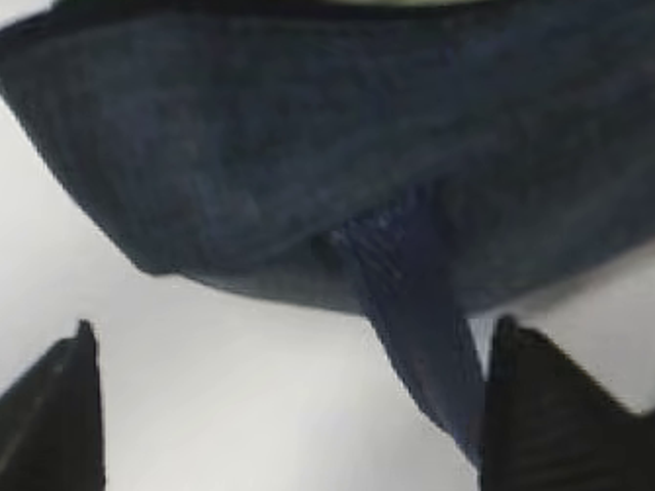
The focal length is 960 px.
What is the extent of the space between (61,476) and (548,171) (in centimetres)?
9.5

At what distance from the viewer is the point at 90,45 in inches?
6.29

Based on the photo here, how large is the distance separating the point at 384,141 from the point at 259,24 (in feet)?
0.105

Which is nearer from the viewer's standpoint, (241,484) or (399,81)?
(399,81)

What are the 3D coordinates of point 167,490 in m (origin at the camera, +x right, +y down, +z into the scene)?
(-0.046, 0.070, 0.279)

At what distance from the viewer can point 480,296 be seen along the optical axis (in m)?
0.202

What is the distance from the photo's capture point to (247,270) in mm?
157

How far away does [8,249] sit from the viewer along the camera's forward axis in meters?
0.309

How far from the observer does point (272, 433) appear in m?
0.285

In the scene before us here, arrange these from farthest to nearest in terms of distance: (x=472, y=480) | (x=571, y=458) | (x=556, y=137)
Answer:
(x=472, y=480)
(x=556, y=137)
(x=571, y=458)

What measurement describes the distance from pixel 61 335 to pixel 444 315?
0.169 m

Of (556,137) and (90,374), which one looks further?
(556,137)

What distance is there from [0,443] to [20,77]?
91 mm

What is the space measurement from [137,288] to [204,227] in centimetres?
15.6

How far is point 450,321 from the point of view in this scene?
16.5cm

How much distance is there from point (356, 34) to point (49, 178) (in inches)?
6.85

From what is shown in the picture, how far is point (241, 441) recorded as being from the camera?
11.18 inches

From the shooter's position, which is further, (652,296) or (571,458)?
(652,296)

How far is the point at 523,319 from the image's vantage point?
0.971 ft

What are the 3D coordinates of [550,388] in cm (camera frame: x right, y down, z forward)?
(2.3, 1.5, 10.2)

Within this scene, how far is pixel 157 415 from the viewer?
0.287m

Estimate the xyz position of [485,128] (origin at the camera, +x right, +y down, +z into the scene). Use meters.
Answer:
(0.026, -0.019, 0.155)

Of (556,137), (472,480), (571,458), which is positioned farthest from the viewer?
(472,480)
